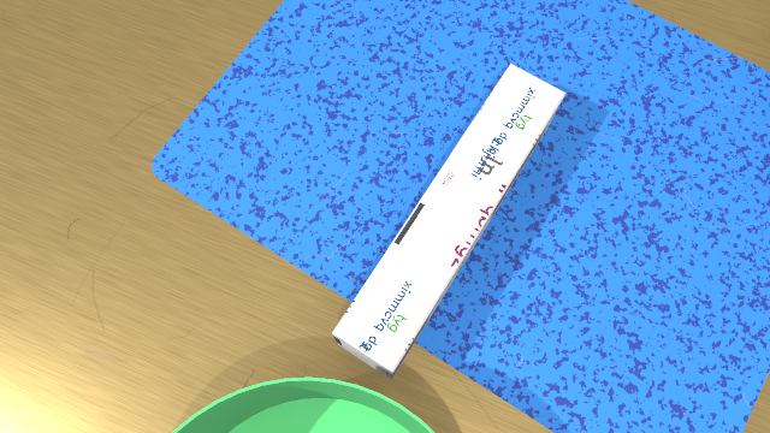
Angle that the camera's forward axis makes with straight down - 19°
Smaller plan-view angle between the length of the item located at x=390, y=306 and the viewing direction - 32°
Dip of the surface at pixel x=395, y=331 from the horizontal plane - 0°
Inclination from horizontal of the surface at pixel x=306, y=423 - 0°
